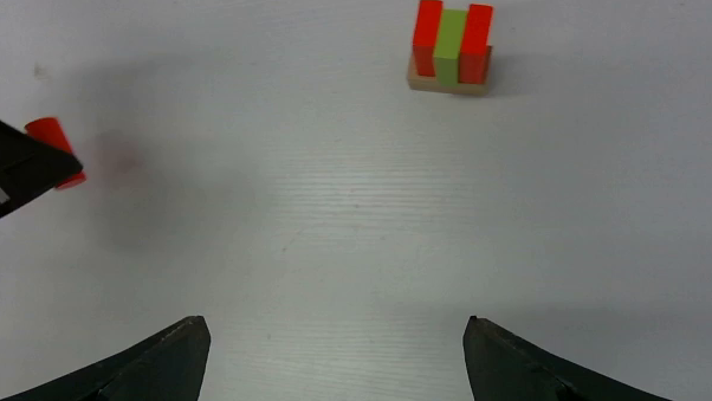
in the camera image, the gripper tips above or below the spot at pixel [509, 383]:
Above.
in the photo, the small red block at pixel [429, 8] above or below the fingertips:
Above.
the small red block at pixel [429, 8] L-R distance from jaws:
5.0 cm right.
